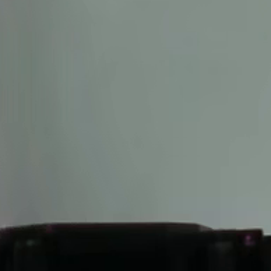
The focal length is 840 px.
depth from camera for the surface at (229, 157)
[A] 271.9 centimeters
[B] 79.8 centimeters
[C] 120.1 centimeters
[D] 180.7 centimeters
B
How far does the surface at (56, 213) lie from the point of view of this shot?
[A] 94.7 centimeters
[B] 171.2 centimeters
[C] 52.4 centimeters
A
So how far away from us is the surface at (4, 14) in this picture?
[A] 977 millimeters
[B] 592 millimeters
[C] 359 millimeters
A
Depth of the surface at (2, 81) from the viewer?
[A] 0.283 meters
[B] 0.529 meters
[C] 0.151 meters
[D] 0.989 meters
D
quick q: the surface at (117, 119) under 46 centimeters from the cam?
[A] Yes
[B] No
B
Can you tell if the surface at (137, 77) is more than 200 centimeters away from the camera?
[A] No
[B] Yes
A
